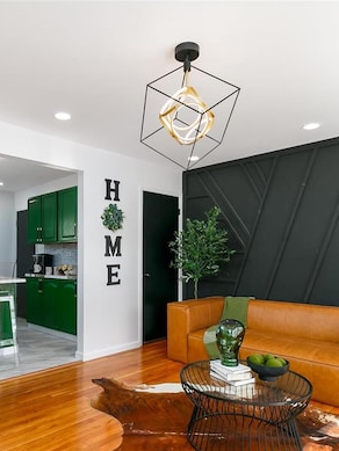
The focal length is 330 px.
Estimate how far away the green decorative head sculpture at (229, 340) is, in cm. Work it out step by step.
Edges: (233, 319), (224, 365)
True size ~ 33.9 cm
Size in pixels = sqrt((233 - 224)**2 + (365 - 319)**2) = 47 px
Depth = focal length * true size / size in pixels = 330 * 33.9 / 47 = 238.0 cm
